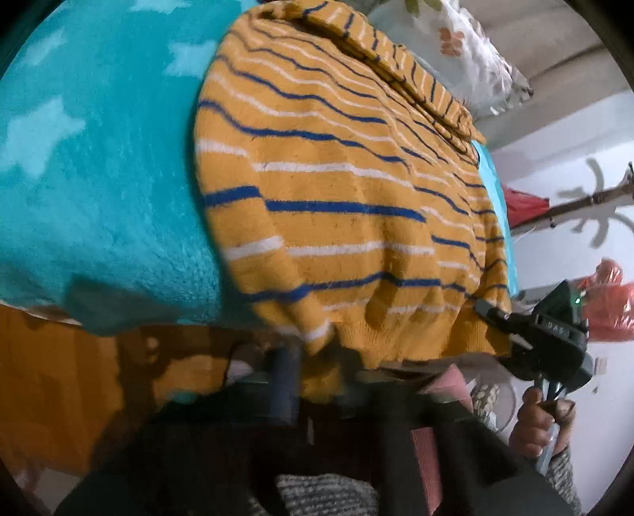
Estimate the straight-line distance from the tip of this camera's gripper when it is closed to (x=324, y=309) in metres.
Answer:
0.01

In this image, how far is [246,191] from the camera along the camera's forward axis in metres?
0.08

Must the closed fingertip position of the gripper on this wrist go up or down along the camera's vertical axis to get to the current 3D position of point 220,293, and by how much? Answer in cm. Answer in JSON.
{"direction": "up", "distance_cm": 2.3}

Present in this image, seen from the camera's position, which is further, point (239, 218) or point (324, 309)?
point (324, 309)

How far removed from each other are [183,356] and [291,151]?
77.7 centimetres

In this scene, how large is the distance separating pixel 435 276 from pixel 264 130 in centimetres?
12.8

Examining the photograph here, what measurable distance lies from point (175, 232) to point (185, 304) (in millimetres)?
33

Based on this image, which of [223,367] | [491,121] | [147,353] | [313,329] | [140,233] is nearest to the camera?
[140,233]

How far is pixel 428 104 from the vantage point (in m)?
0.23

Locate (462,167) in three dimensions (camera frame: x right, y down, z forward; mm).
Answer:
(208, -137, 277)

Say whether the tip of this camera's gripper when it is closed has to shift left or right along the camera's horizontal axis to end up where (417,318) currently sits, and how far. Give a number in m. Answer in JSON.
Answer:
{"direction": "right", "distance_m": 0.071}

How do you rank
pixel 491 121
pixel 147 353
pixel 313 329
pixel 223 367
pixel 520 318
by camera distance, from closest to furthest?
pixel 313 329 → pixel 520 318 → pixel 491 121 → pixel 147 353 → pixel 223 367

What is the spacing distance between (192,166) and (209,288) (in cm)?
5.4

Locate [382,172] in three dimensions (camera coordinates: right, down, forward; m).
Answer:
(0.036, -0.049, 0.120)

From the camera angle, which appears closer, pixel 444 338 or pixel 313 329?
pixel 313 329

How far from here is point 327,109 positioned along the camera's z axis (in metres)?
0.13

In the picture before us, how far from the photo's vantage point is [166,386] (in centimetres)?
60.8

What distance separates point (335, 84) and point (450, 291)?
192 mm

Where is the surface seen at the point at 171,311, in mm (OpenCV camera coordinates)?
(-66, 21, 97)

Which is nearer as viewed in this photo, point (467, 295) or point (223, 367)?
point (467, 295)

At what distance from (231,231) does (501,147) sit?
3.017 ft

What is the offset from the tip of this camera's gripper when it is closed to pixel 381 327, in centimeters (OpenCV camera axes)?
(4.4, 0.5, 1.8)

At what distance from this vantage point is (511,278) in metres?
0.47

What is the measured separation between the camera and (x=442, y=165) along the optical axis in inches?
8.90

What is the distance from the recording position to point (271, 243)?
8.5 centimetres

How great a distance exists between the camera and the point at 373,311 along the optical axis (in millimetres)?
145

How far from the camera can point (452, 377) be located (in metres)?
0.58
